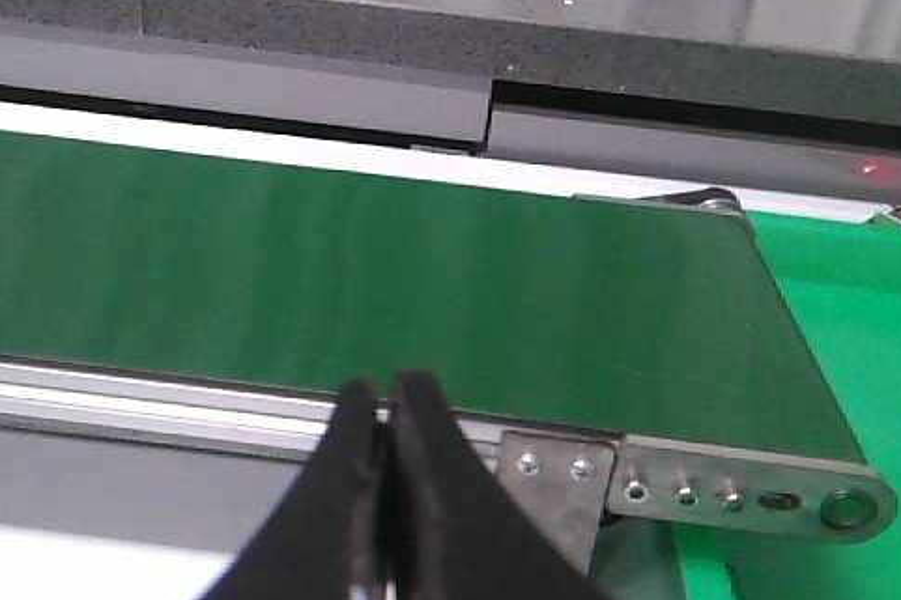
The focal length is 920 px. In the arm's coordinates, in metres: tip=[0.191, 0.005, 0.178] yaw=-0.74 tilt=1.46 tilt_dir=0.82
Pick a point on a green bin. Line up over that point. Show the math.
Green bin: at (892, 352)
Where the gripper would land: below the image
Offset right in the image ≈ 0.246 m
Offset up in the image ≈ 0.266 m
Image right, in the arm's axes = (cos(yaw), sin(yaw)) = (cos(-0.74), sin(-0.74)) = (0.738, -0.674)
Image up, in the arm's axes = (-sin(yaw), cos(yaw)) = (0.674, 0.738)
Move = offset right × image right + offset up × image up = 0.246 × (0.738, -0.674) + 0.266 × (0.674, 0.738) = (0.361, 0.031) m
New position = tip + move = (0.191, 0.005) + (0.361, 0.031) = (0.552, 0.036) m
Distance to move = √(0.361² + 0.031²) = 0.362 m
Lined up before moving (within 0.02 m)? 0.362 ≥ 0.02, so no
